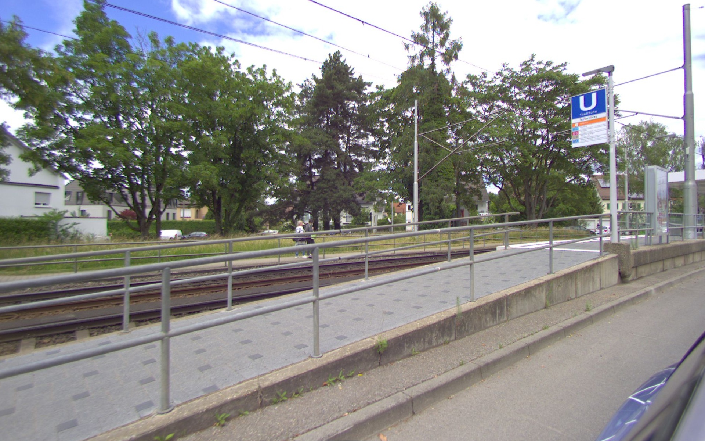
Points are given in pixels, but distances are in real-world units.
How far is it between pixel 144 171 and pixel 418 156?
59.5 feet

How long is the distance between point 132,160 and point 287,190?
614 inches

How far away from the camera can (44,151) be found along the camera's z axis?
18989 mm

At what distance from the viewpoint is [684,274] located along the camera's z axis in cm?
913

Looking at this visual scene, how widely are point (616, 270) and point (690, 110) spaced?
420 inches

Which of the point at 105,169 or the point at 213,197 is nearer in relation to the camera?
the point at 105,169

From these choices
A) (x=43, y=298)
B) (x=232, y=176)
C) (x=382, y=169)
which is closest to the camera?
(x=43, y=298)

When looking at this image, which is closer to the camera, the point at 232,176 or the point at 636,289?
the point at 636,289

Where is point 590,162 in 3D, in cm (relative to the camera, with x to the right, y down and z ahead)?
(2506, -538, 3769)

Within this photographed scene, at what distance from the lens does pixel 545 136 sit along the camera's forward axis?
31633mm

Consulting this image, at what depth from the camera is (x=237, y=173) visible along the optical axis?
2560cm

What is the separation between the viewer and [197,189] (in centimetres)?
2773

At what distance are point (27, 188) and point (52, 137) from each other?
2154 centimetres

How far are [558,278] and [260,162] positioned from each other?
938 inches

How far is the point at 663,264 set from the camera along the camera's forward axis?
970 cm

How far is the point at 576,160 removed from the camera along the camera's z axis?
3498 centimetres

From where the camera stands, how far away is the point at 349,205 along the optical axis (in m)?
32.1

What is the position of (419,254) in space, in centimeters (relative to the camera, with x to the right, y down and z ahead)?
(321, 166, 1621)

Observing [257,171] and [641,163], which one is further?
[641,163]

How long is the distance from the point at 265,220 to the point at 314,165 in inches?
294

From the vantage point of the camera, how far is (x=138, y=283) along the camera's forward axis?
30.8ft

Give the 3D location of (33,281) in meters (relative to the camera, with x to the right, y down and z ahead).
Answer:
(-8.02, 1.61, 9.31)

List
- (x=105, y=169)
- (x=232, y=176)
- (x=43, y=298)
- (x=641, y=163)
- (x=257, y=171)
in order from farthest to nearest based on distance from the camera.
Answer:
1. (x=641, y=163)
2. (x=257, y=171)
3. (x=232, y=176)
4. (x=105, y=169)
5. (x=43, y=298)
